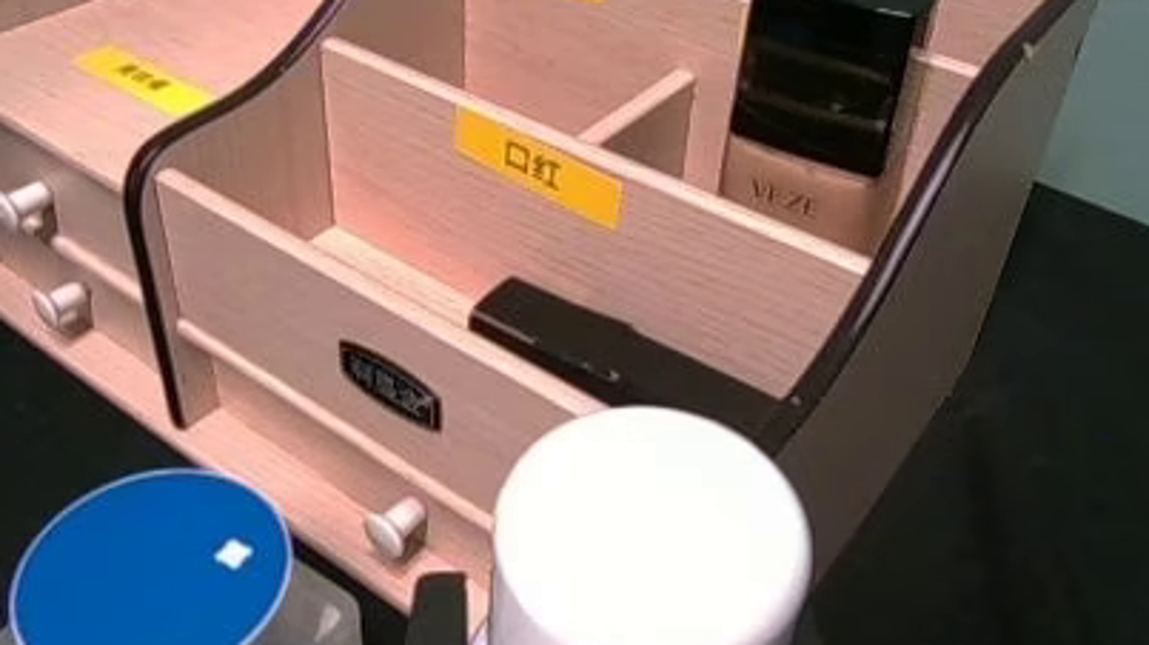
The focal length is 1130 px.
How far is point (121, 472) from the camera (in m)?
0.311
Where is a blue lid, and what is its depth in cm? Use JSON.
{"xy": [155, 575], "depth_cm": 22.0}
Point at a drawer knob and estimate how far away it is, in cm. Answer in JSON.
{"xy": [397, 532], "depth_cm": 26.9}
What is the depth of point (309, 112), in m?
0.306
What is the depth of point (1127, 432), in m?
0.339
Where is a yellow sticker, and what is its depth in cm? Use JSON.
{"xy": [511, 152], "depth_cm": 27.2}
